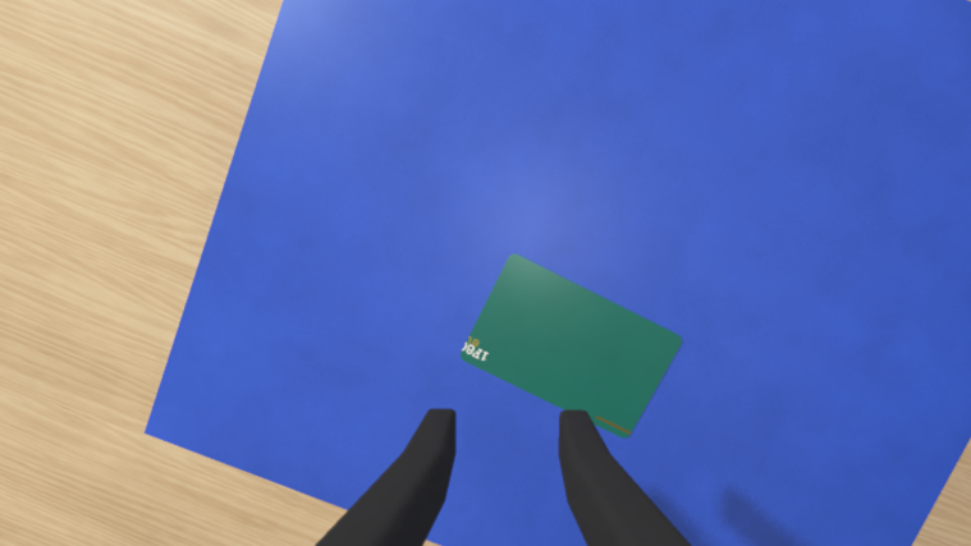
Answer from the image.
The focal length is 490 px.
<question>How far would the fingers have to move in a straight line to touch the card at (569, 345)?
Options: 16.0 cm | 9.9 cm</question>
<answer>9.9 cm</answer>
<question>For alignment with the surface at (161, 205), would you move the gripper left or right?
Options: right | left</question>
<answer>left</answer>
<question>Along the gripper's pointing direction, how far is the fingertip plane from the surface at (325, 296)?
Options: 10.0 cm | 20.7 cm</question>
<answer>10.0 cm</answer>
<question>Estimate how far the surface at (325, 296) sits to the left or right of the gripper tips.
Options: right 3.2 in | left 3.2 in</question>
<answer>left 3.2 in</answer>
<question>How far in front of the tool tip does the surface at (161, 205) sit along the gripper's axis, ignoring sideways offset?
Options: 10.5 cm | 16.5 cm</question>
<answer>10.5 cm</answer>
